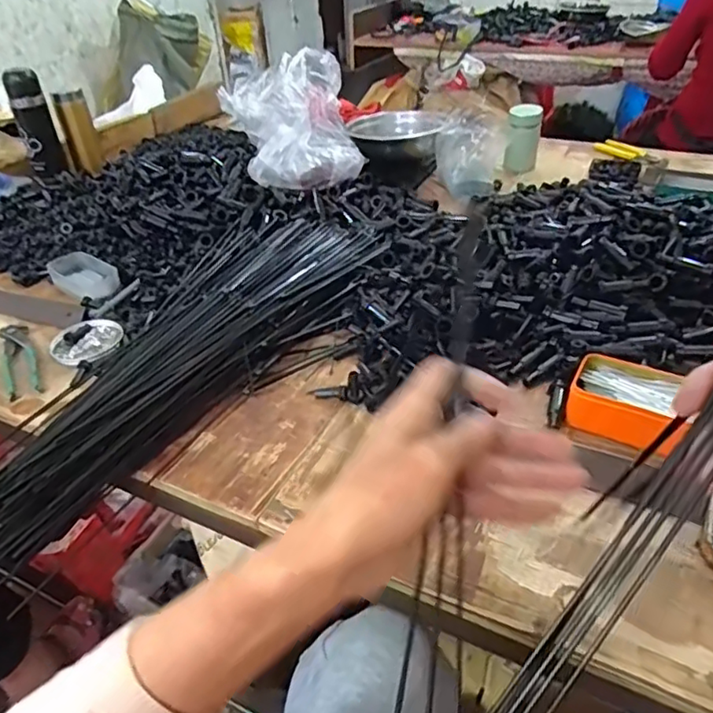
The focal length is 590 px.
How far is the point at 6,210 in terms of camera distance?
1034 millimetres

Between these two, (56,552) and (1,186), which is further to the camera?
(1,186)

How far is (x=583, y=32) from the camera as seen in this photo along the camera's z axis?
2.088m

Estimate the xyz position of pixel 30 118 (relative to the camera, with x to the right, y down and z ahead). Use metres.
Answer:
(-0.618, -0.451, 1.115)

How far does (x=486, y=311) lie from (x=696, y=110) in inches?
53.08

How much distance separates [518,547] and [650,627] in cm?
11.2

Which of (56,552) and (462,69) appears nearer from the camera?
(56,552)

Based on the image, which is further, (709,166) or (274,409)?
(709,166)

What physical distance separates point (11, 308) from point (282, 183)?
47.7cm

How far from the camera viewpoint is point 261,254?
2.804 ft

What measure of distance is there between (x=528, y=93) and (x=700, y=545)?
7.390 ft

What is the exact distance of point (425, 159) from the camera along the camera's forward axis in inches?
45.62

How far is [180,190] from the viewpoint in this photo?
1.081 metres

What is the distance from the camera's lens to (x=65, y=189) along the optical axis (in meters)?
1.053

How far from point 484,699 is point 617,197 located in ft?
2.962

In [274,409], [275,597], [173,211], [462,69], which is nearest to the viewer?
[275,597]

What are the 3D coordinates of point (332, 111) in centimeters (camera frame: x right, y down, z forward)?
(-4.4, -44.9, 107.8)

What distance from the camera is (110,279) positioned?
0.861 metres

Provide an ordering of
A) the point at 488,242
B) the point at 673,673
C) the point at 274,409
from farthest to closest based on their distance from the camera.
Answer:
the point at 488,242
the point at 274,409
the point at 673,673

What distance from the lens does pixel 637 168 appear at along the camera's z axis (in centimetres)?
108.9

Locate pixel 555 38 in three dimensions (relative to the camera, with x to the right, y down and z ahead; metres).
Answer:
(0.717, -1.143, 2.113)

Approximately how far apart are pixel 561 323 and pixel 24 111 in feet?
3.399

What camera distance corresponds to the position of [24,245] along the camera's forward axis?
3.172 ft
